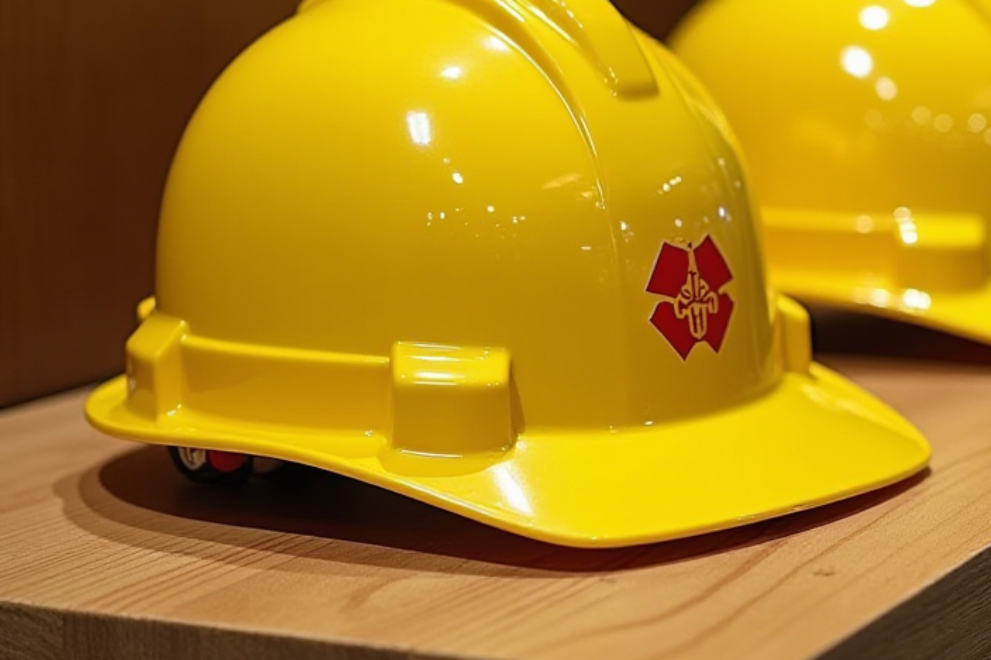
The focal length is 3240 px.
Exceeds 7 centimeters in width: the red logo decal located at column 692, row 295? Answer yes or no.
no
Compute the depth of the yellow hard hat located at column 485, row 271 in camera coordinates. (in centimeters)
106.5 centimeters
What's the distance from my viewpoint to the red logo decal located at column 692, row 295? (in centimeters)
109.7 centimeters
